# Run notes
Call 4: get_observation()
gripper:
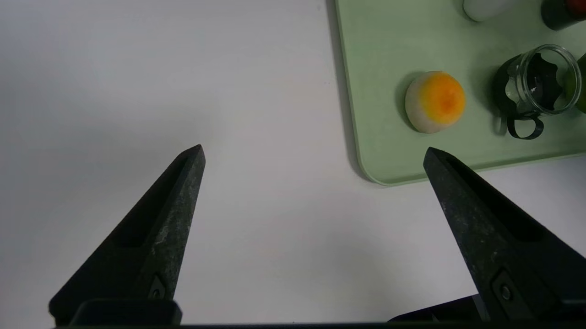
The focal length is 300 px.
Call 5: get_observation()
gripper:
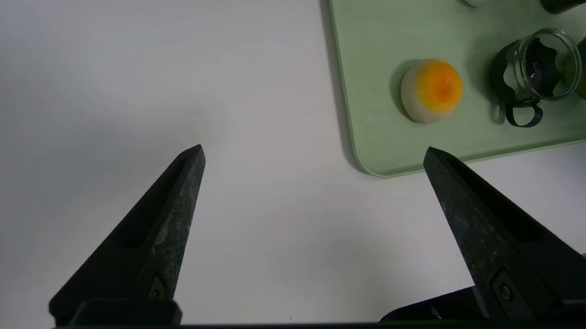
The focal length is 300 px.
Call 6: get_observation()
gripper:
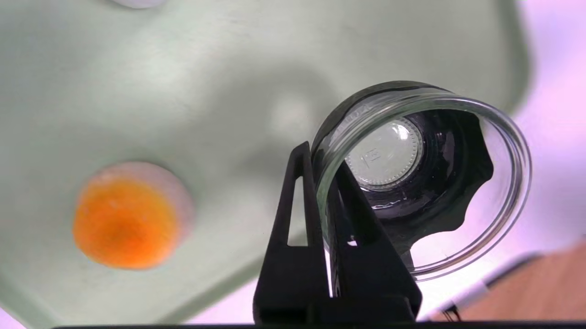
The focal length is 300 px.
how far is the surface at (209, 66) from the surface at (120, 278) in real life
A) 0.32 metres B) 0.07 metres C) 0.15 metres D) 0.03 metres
C) 0.15 metres
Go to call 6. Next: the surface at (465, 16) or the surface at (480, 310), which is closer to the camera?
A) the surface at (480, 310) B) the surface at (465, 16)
B) the surface at (465, 16)
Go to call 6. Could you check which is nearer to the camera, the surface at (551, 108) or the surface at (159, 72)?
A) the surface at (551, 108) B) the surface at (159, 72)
B) the surface at (159, 72)
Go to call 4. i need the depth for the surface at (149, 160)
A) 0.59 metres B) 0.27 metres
B) 0.27 metres
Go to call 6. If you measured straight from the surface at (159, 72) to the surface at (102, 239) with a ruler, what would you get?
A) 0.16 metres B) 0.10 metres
B) 0.10 metres
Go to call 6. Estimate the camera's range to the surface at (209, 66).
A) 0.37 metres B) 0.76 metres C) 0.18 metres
C) 0.18 metres
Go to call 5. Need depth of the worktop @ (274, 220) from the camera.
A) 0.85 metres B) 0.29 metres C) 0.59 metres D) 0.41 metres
B) 0.29 metres
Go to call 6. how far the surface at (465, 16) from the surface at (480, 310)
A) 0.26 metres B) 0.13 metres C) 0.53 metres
A) 0.26 metres
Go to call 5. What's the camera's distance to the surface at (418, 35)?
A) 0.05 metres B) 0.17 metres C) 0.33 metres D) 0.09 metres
C) 0.33 metres
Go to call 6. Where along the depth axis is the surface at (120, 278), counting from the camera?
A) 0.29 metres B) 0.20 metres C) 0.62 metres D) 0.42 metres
B) 0.20 metres
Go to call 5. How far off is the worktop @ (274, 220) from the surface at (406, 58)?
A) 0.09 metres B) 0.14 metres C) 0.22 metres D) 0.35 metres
C) 0.22 metres
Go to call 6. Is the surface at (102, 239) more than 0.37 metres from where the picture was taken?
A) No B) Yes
A) No
